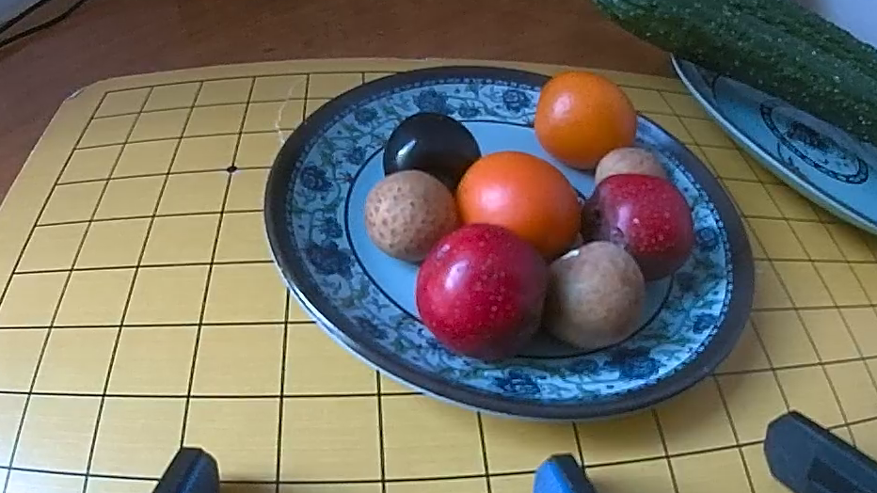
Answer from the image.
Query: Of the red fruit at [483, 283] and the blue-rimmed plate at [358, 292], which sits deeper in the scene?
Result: the blue-rimmed plate
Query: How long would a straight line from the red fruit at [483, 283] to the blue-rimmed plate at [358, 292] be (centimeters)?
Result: 4.0 centimeters
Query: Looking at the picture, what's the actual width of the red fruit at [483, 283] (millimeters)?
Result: 28 millimeters
